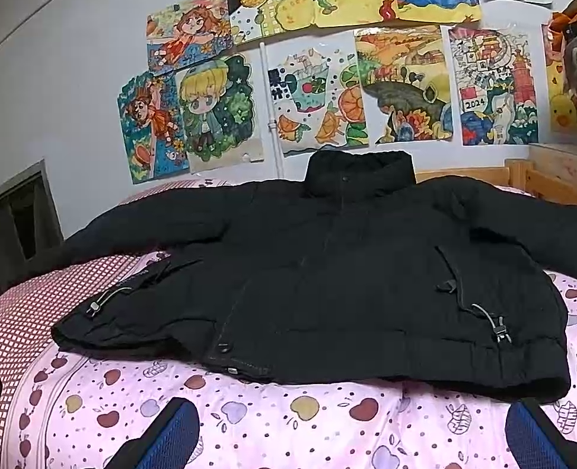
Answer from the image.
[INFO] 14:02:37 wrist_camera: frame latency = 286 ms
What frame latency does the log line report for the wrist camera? The log line reports a frame latency of 286 ms.
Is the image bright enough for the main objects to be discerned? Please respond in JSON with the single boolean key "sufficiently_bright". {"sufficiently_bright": true}
The surface at <500, 443> and the surface at <291, 177>: which one is nearer to the camera? surface at <500, 443>
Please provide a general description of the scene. A dark garment with a high collar is spread out on a surface covered with pink, fruit-patterned fabric. Several colourful drawings are attached to the pale wall behind it. Two dark gripper tips are visible at the lower edge of the image.
Tell me the distance from the viewpoint to the black padded jacket at <334, 274>. Report lengths in cm. Digits only. 35.9
Which is nearer to us in this shot, the surface at <294, 457> or the surface at <542, 222>? surface at <294, 457>
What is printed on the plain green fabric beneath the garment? The fabric beneath the garment is not plain green; it is pink with a printed pattern.
Find out if the surface at <343, 154> is farther than 200 cm from the camera
(Y/N) N
